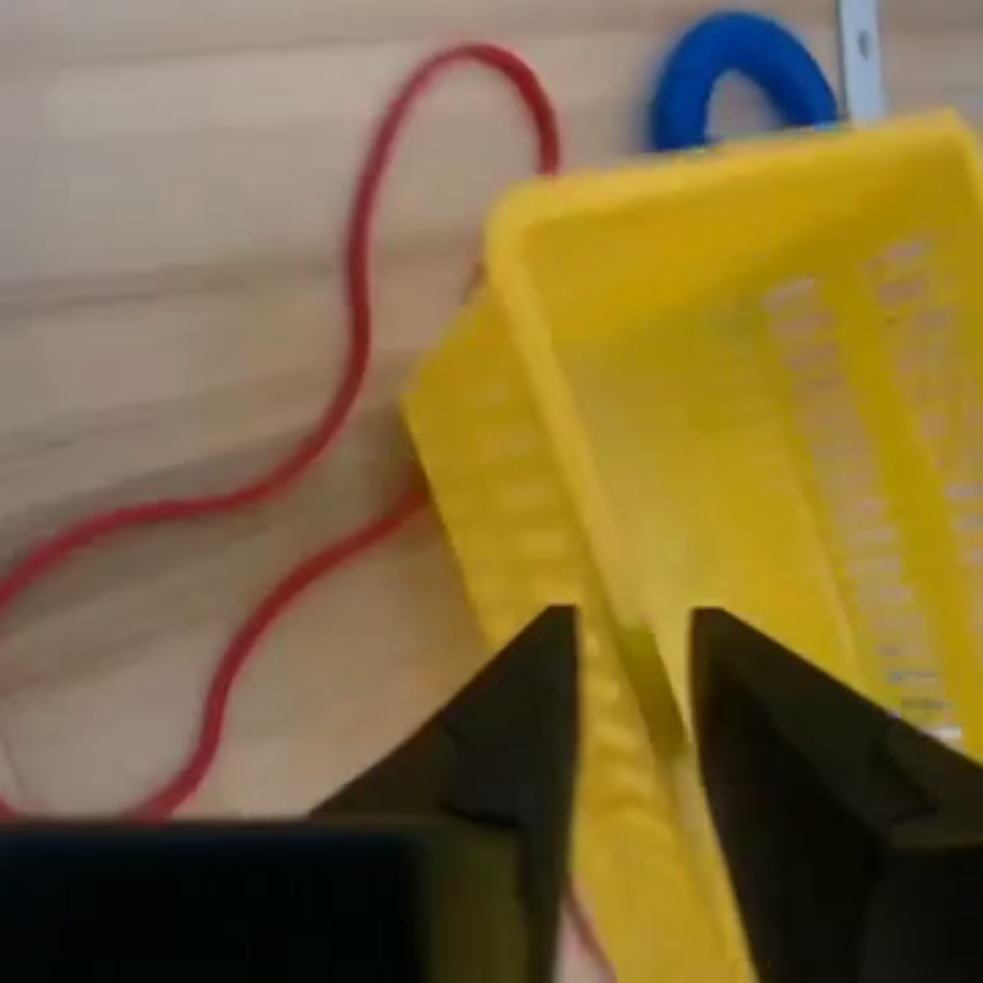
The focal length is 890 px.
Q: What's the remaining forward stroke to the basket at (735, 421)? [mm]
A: 85 millimeters.
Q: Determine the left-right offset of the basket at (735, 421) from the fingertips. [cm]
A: Right 2.7 centimeters.
